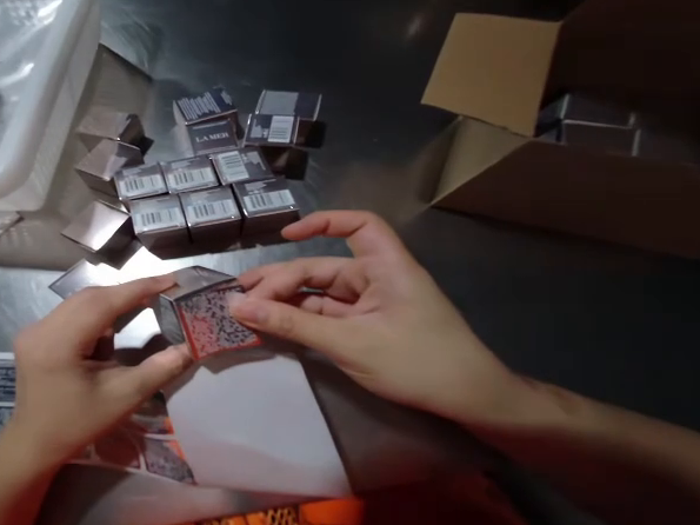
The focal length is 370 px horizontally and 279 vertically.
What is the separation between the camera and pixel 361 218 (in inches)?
7.99

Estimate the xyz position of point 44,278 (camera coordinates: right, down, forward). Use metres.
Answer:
(-0.247, 0.024, 0.255)

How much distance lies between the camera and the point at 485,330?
374 millimetres

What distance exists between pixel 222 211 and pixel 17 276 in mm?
202

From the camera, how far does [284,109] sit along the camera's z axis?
0.320 m

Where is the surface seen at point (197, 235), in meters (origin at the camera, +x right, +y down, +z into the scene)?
(-0.116, -0.029, 0.299)

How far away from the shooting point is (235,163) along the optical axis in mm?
287

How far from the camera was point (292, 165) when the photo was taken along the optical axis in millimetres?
350

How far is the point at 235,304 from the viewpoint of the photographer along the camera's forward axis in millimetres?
183

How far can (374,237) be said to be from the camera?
199mm

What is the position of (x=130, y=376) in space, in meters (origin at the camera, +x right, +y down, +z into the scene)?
(-0.100, 0.079, 0.167)

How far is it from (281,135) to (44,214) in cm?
23.9

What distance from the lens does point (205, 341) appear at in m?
0.185

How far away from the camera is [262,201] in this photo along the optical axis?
27.9 cm
